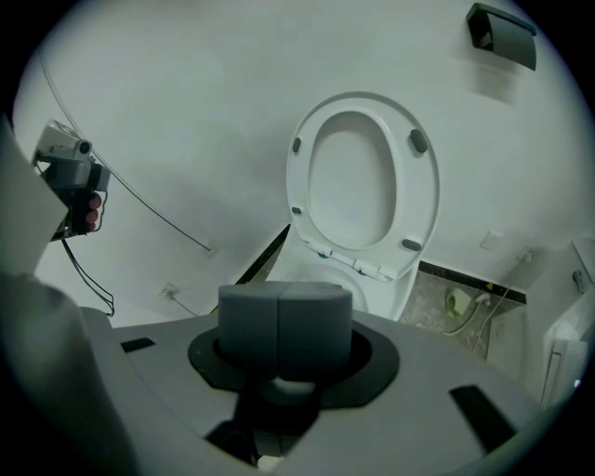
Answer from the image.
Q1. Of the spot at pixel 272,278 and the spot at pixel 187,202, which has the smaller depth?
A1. the spot at pixel 272,278

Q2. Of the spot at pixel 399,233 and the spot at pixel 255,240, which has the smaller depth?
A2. the spot at pixel 399,233

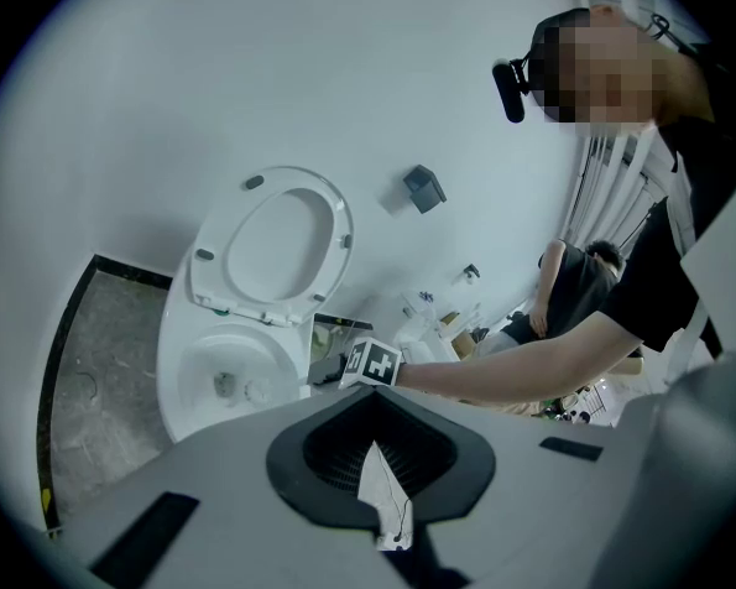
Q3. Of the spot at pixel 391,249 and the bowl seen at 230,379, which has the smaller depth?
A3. the bowl seen at 230,379

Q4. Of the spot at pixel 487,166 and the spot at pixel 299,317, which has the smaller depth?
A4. the spot at pixel 299,317

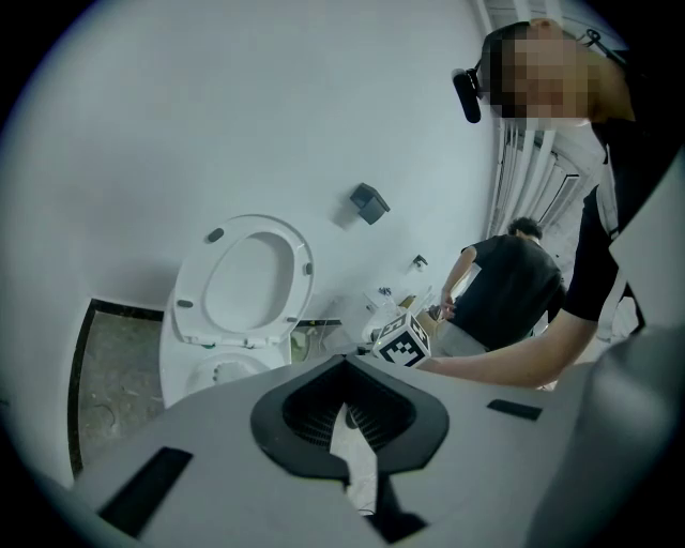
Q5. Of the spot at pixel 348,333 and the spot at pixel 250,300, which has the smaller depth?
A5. the spot at pixel 250,300

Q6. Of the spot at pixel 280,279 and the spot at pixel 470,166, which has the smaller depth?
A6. the spot at pixel 280,279

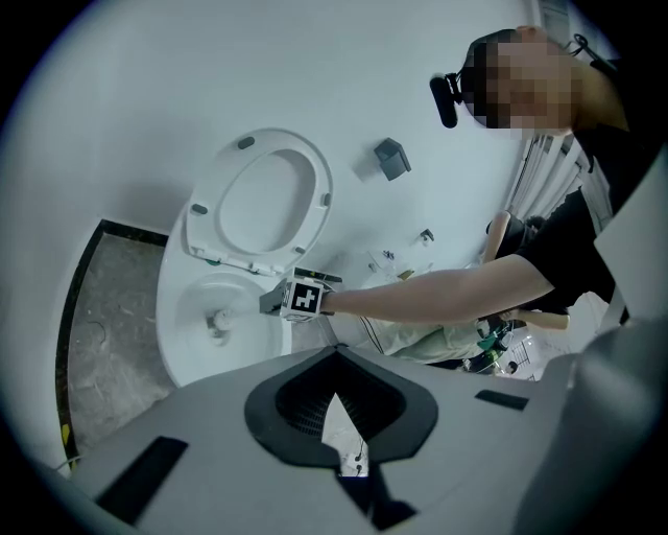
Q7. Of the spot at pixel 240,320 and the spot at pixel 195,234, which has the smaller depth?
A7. the spot at pixel 195,234

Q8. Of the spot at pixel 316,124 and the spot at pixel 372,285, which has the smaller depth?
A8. the spot at pixel 316,124

